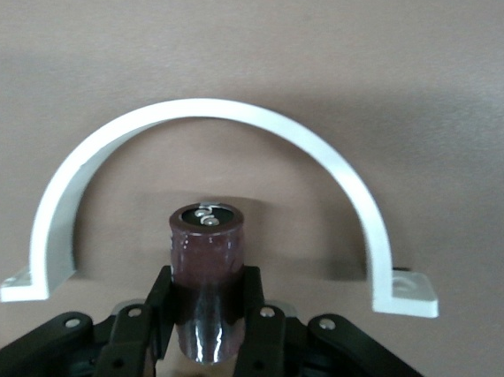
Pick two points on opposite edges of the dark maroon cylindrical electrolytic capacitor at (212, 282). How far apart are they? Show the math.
Physical size ≈ 2.8 cm
Edge pixels: (172, 282), (241, 282)
Size in the image = 241 − 172 = 69 px
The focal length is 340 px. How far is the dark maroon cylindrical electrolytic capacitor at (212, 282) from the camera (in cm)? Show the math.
Depth = focal length × physical size ÷ size in the image = 340 × 2.8 ÷ 69 = 13.8 cm
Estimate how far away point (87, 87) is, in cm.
16.3
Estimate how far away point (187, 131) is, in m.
0.162
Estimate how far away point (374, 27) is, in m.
0.143
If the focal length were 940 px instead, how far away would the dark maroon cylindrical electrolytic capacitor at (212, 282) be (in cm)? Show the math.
Depth = focal length × physical size ÷ size in the image = 940 × 2.8 ÷ 69 = 38.1 cm
